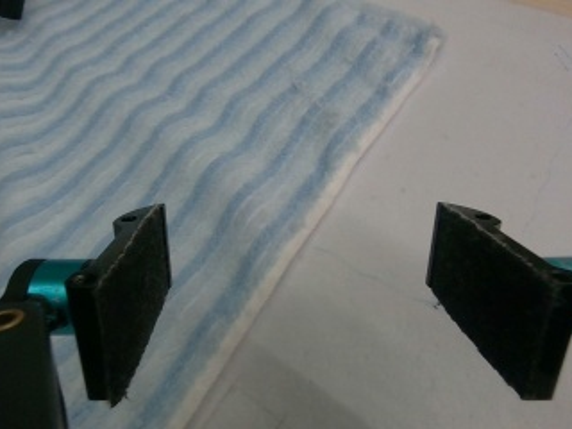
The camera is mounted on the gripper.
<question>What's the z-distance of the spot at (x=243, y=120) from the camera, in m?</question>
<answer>About 0.192 m from the camera.</answer>
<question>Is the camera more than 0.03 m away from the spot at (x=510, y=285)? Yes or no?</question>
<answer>Yes.</answer>
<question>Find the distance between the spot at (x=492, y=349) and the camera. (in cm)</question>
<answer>That's 8.2 cm.</answer>
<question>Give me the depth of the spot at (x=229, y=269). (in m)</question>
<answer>Approximately 0.150 m.</answer>
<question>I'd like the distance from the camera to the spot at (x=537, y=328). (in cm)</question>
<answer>Approximately 7.0 cm.</answer>
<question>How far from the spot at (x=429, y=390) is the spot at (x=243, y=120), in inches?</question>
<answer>Looks like 5.5 in.</answer>
